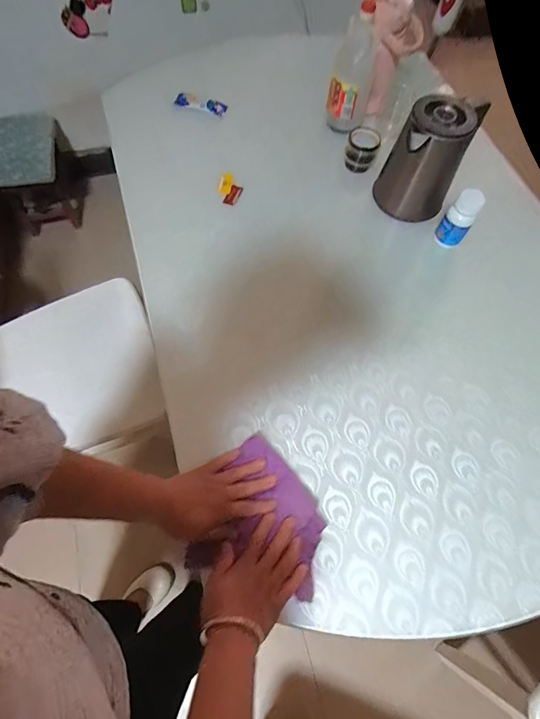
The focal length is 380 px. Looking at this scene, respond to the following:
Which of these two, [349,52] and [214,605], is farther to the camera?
[349,52]

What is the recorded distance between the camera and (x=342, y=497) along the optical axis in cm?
55.0

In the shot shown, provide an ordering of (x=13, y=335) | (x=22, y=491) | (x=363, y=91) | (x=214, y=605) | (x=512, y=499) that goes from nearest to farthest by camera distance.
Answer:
1. (x=22, y=491)
2. (x=214, y=605)
3. (x=512, y=499)
4. (x=363, y=91)
5. (x=13, y=335)

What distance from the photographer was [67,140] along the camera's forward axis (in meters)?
1.580

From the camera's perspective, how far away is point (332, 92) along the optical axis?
2.599 feet

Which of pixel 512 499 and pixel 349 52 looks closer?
pixel 512 499

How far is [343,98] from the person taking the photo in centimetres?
78.5

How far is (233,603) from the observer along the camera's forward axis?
1.487 ft

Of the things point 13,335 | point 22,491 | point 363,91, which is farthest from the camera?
point 13,335

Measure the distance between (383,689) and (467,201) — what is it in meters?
1.258

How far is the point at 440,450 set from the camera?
58.2 centimetres

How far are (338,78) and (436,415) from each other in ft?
2.244

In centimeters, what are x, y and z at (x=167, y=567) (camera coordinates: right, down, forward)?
(-30.3, 61.7, 113.0)

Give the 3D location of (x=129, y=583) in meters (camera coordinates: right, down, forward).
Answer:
(-0.399, 0.639, 1.089)

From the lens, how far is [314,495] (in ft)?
1.769

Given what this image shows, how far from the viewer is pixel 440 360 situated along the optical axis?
65.2cm

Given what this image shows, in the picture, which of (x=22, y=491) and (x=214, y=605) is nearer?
(x=22, y=491)

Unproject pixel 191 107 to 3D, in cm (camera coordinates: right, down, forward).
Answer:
(-18.0, -58.0, 87.9)

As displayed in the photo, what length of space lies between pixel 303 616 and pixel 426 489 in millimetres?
241

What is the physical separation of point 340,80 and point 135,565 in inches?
51.77

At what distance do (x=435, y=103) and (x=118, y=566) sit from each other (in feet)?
4.362

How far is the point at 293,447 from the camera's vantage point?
0.577m

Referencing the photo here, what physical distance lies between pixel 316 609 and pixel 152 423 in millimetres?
686
